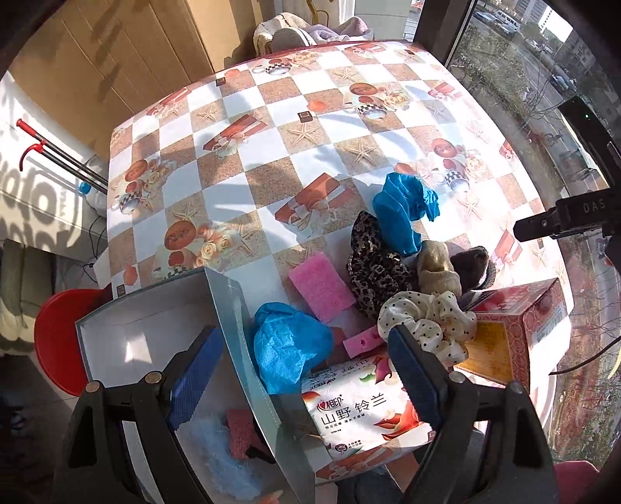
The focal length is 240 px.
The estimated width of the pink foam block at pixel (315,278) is 4 cm.
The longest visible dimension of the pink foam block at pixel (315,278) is 7 cm.
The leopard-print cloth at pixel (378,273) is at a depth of 23 cm.
